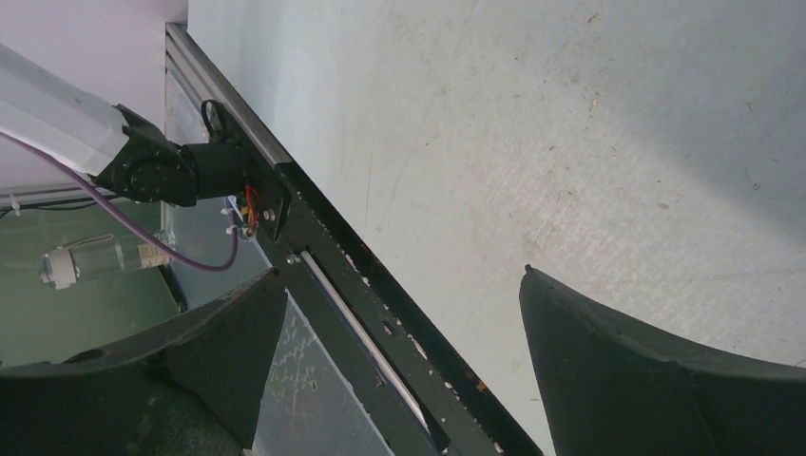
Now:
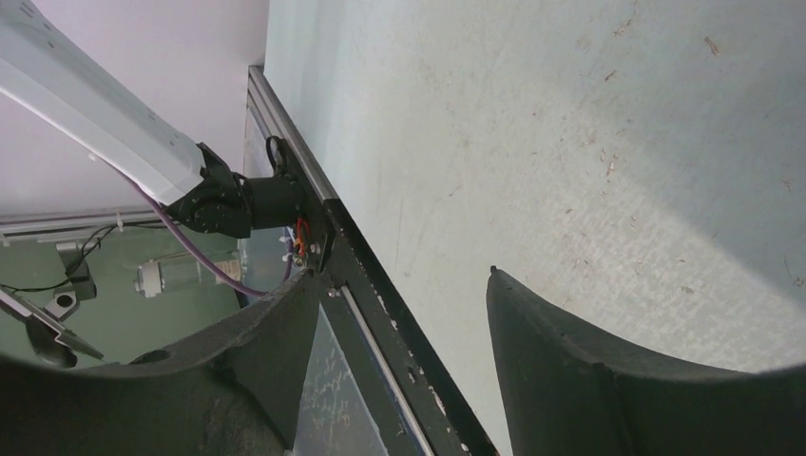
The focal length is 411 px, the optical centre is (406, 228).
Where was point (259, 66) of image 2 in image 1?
[179, 24]
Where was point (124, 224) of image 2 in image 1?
[22, 207]
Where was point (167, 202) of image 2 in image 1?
[95, 172]
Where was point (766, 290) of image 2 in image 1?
[730, 197]
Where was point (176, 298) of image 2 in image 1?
[92, 289]
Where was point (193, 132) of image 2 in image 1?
[103, 94]
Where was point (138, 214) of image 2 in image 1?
[37, 194]
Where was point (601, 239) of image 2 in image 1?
[584, 171]
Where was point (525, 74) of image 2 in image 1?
[506, 20]
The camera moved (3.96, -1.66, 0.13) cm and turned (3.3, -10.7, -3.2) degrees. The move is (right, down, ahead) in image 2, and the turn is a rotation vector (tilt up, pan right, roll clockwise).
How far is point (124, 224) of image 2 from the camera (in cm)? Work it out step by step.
Same point in image 1: (22, 207)
Lens distortion: small
Without the rotation = (22, 207) rotated by (-3.3, 10.7, 3.2) degrees = (147, 215)
Disparity in x = 147 - 124 = 23 px
Pixels from centre = 147 - 406 = -259 px
Depth = (focal length * move right - pixels from centre * move ahead) / disparity = (411 * 3.96 - (-259) * 0.13) / 23 = (1627.56 - (-33.67)) / 23 = 1661.23 / 23 = 72.2 cm
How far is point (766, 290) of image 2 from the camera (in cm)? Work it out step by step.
Same point in image 1: (730, 197)
Lens distortion: small
Without the rotation = (730, 197) rotated by (-3.3, 10.7, 3.2) degrees = (878, 241)
Disparity in x = 878 - 766 = 112 px
Pixels from centre = 878 - 406 = 472 px
Depth = (focal length * move right - pixels from centre * move ahead) / disparity = (411 * 3.96 - 472 * 0.13) / 112 = (1627.56 - 61.36) / 112 = 1566.2 / 112 = 14.0 cm
